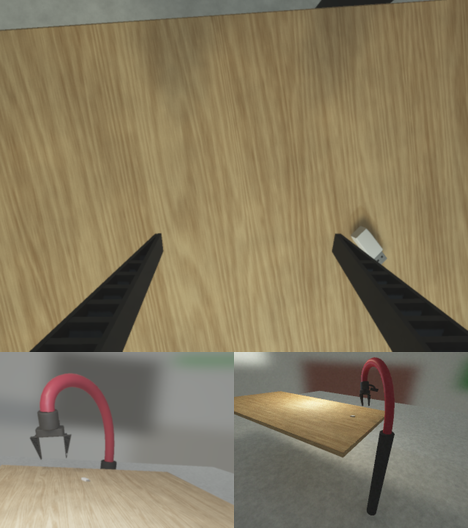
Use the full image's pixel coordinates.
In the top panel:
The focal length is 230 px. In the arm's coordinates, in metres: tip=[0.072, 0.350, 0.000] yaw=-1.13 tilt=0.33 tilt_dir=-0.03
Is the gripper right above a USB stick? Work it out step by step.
USB stick: pixel (369, 244)
Going straight down, the gripper lands at: (229, 213)
Error right in the image ≈ 0.129 m
Error up in the image ≈ -0.031 m
Image right, in the arm's axes = (cos(yaw), sin(yaw)) = (cos(-1.13), sin(-1.13)) = (0.427, -0.904)
Image up, in the arm's axes = (-sin(yaw), cos(yaw)) = (0.904, 0.427)
Move = error right × image right + error up × image up = 0.129 × (0.427, -0.904) + (-0.031) × (0.904, 0.427) = (0.027, -0.130) m
New position = tip + move = (0.072, 0.350) + (0.027, -0.130) = (0.099, 0.220) m
Distance to move = √(0.027² + (-0.130)²) = 0.133 m
Lined up (within 0.02 m)? 0.133 ≥ 0.02, so no
